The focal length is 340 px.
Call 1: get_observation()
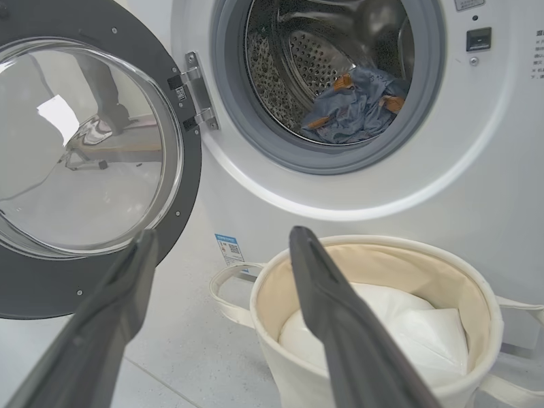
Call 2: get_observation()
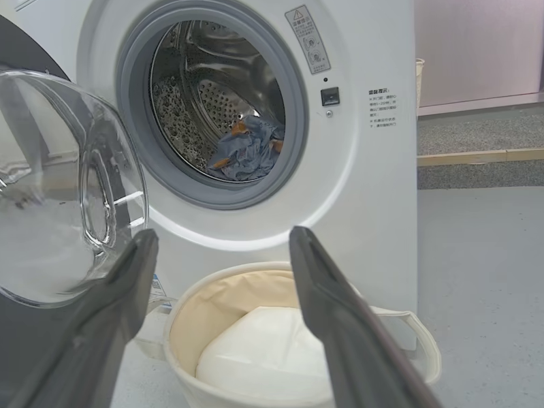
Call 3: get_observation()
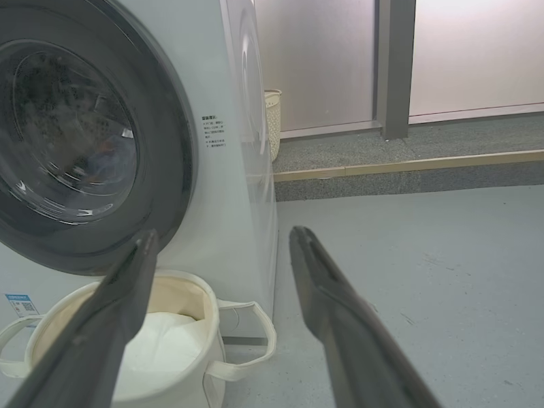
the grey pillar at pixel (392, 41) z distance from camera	45.4 inches
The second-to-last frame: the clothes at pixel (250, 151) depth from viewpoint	25.6 inches
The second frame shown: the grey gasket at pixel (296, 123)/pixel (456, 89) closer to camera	the grey gasket at pixel (296, 123)
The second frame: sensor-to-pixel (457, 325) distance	26.6 inches
